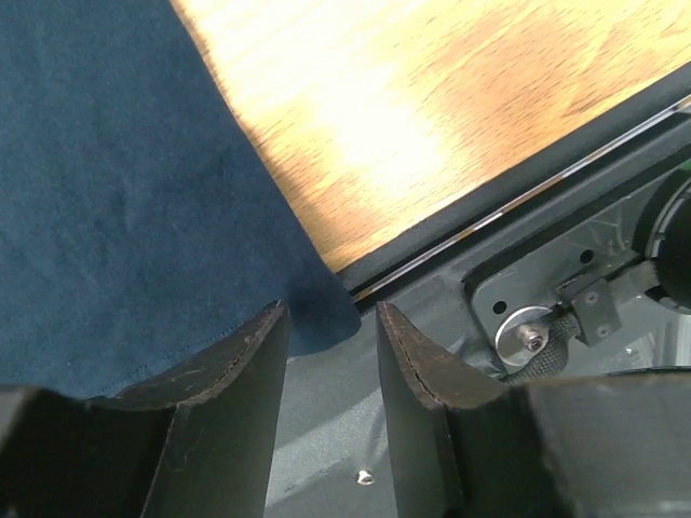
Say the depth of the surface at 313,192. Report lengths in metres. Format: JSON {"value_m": 0.151}
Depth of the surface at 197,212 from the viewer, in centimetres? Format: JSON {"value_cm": 14.6}
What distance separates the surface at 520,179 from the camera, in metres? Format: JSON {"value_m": 0.165}
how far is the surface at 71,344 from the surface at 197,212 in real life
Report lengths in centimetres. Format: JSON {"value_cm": 7.1}
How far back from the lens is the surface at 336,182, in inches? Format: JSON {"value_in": 5.9}
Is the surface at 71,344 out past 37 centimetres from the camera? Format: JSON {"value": false}
